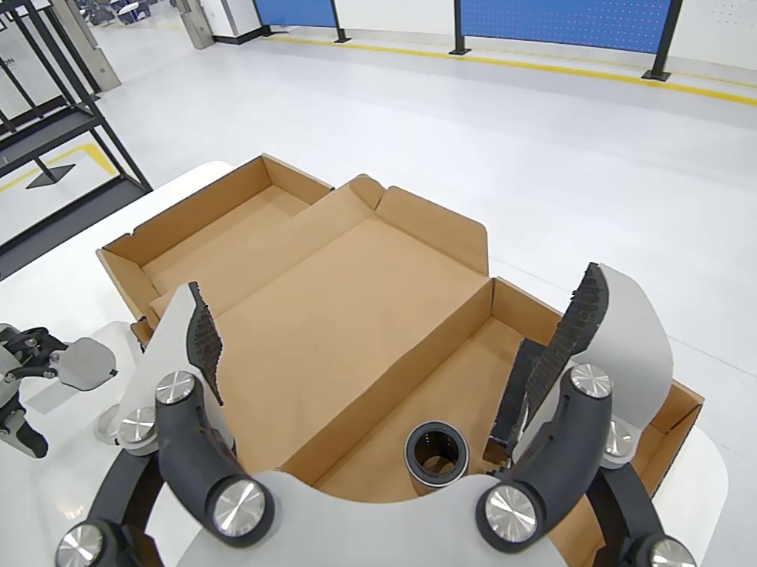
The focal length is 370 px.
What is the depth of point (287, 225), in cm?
50.6
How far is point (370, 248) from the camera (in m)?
0.480
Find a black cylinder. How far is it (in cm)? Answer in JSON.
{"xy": [434, 455], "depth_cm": 32.7}
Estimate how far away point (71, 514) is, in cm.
36.2
